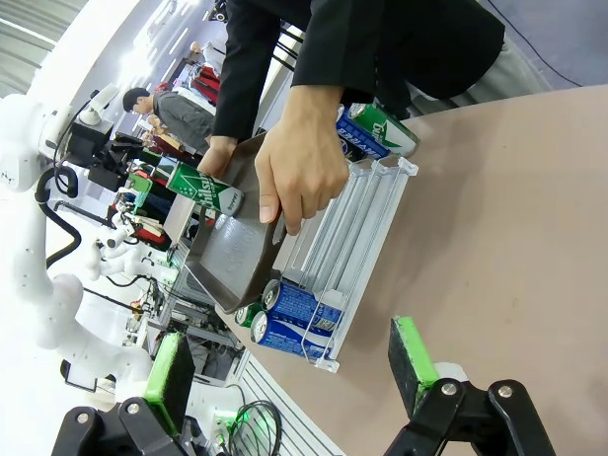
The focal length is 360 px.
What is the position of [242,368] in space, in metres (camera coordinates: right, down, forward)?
(-0.208, 0.472, 1.134)

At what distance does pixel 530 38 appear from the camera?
152.1 centimetres

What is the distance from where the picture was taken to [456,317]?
0.417 m

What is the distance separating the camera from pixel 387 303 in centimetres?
52.9

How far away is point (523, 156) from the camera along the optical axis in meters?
0.417

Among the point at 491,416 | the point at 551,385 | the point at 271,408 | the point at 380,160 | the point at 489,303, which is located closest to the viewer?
the point at 491,416

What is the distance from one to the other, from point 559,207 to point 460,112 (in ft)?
0.910

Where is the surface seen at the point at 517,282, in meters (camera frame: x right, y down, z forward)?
(0.248, 0.062, 0.363)

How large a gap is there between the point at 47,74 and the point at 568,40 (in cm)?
470.7

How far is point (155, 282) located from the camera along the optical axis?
2.835 meters

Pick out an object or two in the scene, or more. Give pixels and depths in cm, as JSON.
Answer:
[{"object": "can rack", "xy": [354, 232], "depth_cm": 66.8}]

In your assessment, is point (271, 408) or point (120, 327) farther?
point (120, 327)

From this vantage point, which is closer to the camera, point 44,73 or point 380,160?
point 380,160

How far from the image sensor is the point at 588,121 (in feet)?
1.114

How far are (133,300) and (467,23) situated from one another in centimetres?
316.6

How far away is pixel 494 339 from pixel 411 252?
205 millimetres

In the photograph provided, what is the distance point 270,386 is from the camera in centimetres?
95.1

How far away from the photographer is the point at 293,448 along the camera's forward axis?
29.74 inches
